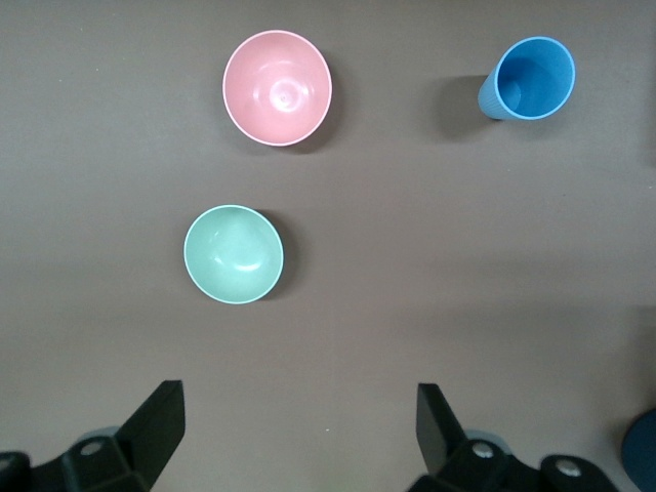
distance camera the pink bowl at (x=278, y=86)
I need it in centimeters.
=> Roughly 52.4 centimeters.
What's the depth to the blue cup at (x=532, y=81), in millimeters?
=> Roughly 482 millimeters.
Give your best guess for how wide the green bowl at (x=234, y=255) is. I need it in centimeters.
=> Roughly 13.8 centimeters.
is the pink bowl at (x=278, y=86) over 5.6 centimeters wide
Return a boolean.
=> True
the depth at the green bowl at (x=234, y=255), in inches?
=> Roughly 23.0 inches.
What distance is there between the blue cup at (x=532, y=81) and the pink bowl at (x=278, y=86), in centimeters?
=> Roughly 32.0 centimeters.
